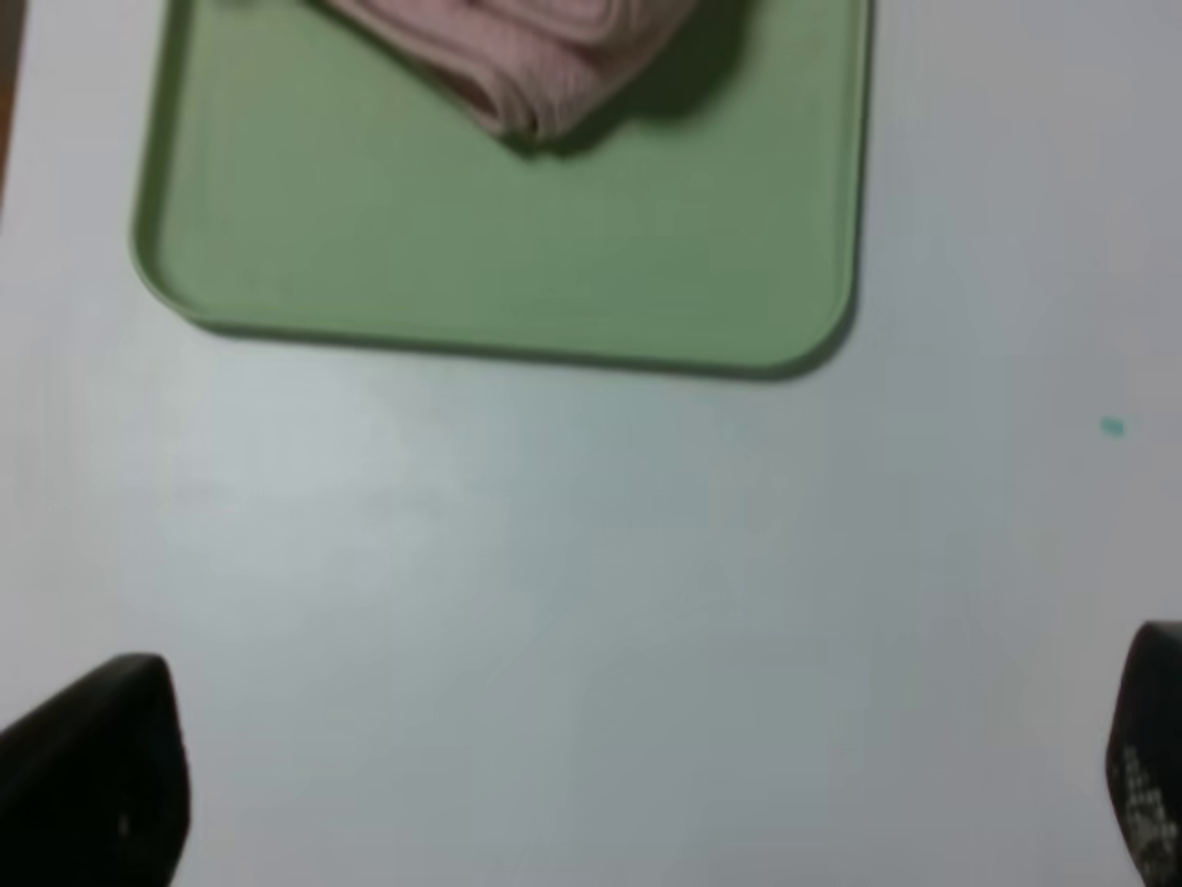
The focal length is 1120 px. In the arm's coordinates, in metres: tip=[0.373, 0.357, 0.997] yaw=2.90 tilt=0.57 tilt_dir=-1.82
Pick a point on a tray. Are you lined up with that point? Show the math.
Tray: at (497, 241)
Spot straight below the gripper: (606, 669)
Offset right in the image ≈ -0.037 m
Offset up in the image ≈ 0.151 m
Image right, in the arm's axes = (cos(yaw), sin(yaw)) = (cos(2.90), sin(2.90)) = (-0.971, 0.239)
Image up, in the arm's axes = (-sin(yaw), cos(yaw)) = (-0.239, -0.971)
Move = offset right * image right + offset up * image up = -0.037 * (-0.971, 0.239) + 0.151 * (-0.239, -0.971) = (0.000, -0.155) m
Goal = tip + move = (0.373, 0.357) + (0.000, -0.155) = (0.373, 0.202) m
Length of the move = sqrt(0.000^2 + (-0.155)^2) = 0.155 m
Lined up (within 0.02 m)? 0.155 >= 0.02, so no
